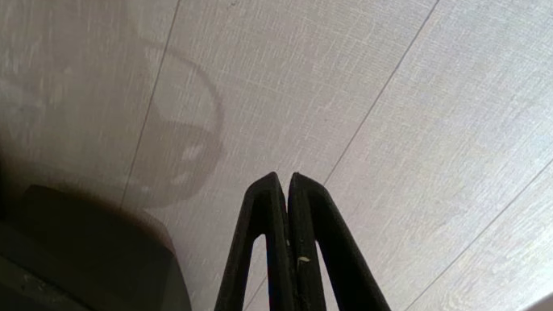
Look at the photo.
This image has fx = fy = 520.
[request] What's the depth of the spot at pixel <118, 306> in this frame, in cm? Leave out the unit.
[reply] 42.0
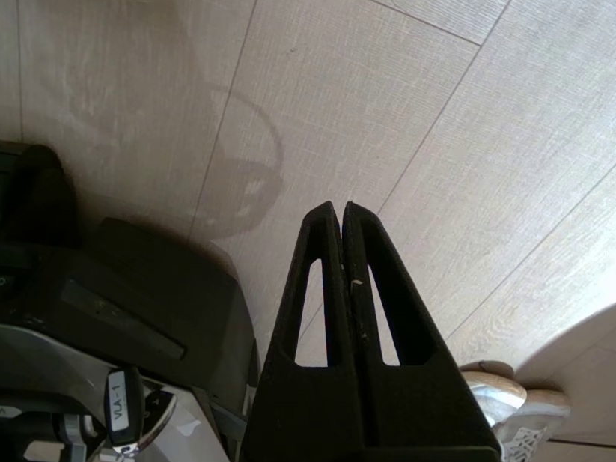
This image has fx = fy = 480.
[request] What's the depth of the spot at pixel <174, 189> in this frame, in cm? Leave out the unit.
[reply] 55.3
